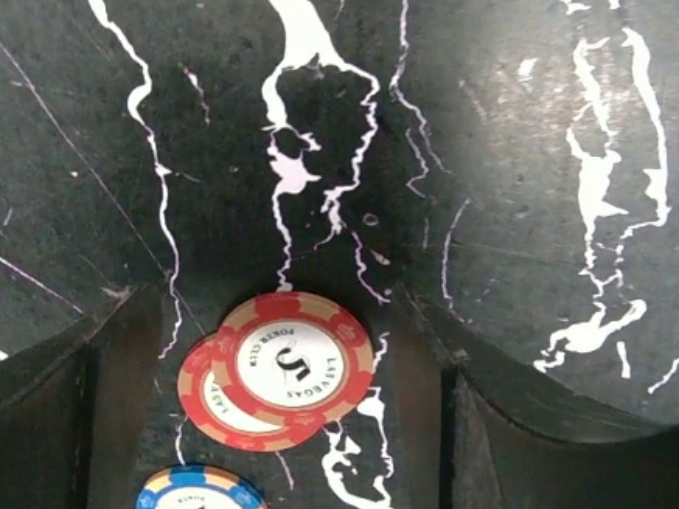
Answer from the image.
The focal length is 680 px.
(1) What's the depth to point <134, 413>? Tell me briefly.
Solution: About 12.7 centimeters from the camera.
(2) What's the depth to point <44, 301>? Tell me briefly.
Solution: About 16.8 centimeters from the camera.
(3) What's the depth to point <95, 89>? Tell me briefly.
Solution: About 13.9 centimeters from the camera.
(4) What's the depth to point <359, 315>? Tell me briefly.
Solution: About 16.6 centimeters from the camera.
